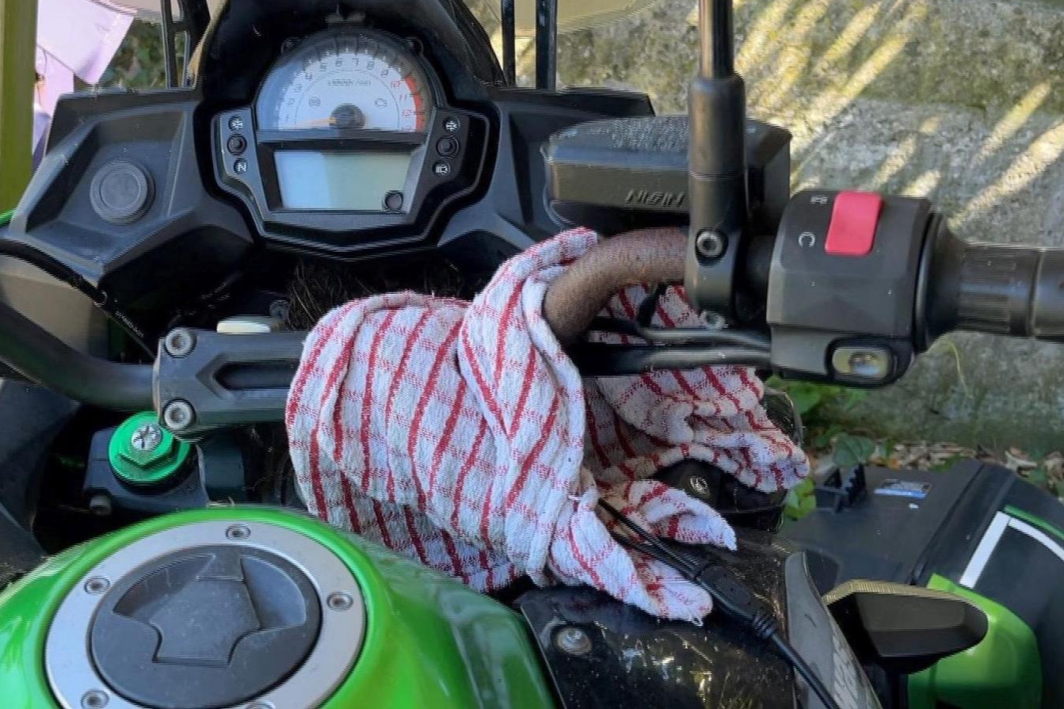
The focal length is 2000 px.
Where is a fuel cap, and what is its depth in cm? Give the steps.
Position in the image: (204, 627)
Edges: (91, 652), (316, 603)
Apparent size = √((316 - 91)² + (652 - 603)²) = 230 px
Real size ≈ 8.8 cm
Depth = focal length · real size / apparent size = 2000 · 8.8 / 230 = 76.5 cm
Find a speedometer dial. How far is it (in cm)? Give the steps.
Position in the image: (345, 85)
Edges: (261, 89), (427, 84)
Apparent size = √((427 - 261)² + (89 - 84)²) = 166 px
Real size ≈ 9.5 cm
Depth = focal length · real size / apparent size = 2000 · 9.5 / 166 = 114.5 cm
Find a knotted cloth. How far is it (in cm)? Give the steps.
Position in the image: (520, 436)
Edges: (287, 399), (803, 477)
Apparent size = √((803 - 287)² + (477 - 399)²) = 522 px
Real size ≈ 23.8 cm
Depth = focal length · real size / apparent size = 2000 · 23.8 / 522 = 91.2 cm
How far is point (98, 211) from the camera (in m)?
1.142
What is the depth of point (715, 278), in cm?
80.4
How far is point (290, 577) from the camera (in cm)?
79.2
